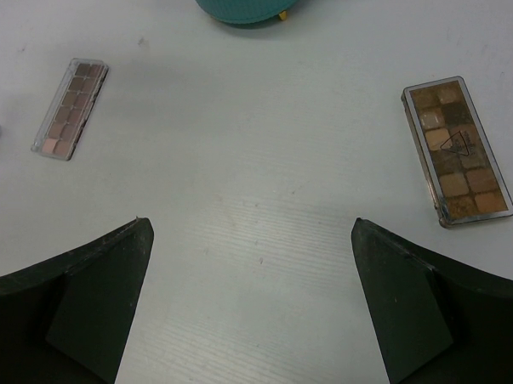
**Question:** Which way must you shift to be aligned with the brown palette at x=457, y=153: left or right?
**Answer:** Right.

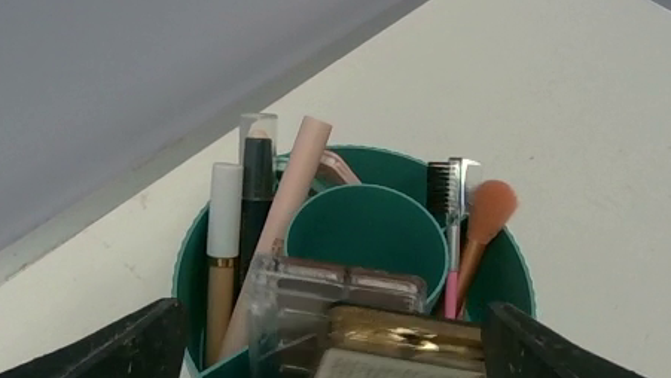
**Question:** Which way must you shift to be aligned with the small brush at x=484, y=212: left or right?
**Answer:** Right.

